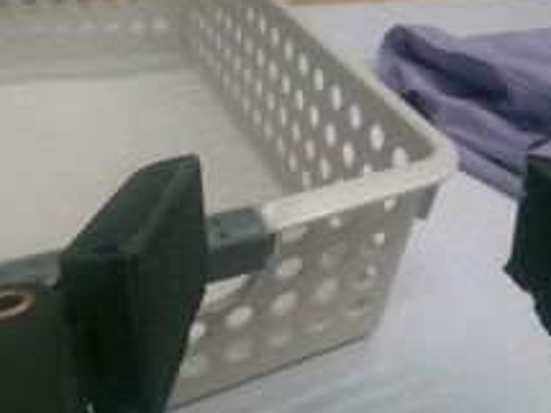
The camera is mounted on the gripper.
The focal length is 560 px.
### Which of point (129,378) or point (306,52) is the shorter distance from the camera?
Point (129,378).

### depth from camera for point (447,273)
23.7 centimetres.

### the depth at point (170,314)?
8.8 centimetres.

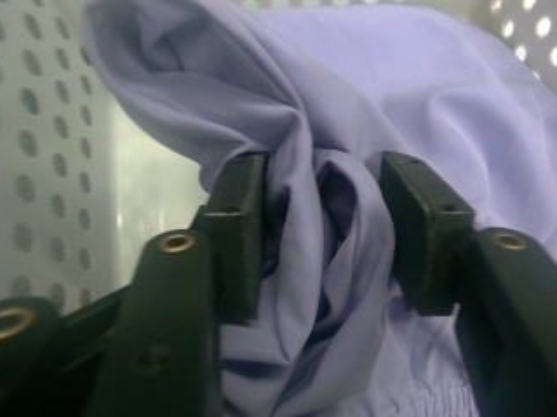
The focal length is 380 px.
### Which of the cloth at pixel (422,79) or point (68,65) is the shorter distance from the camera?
The cloth at pixel (422,79).

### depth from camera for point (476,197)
11.7 centimetres.

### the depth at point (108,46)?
10.6 centimetres.

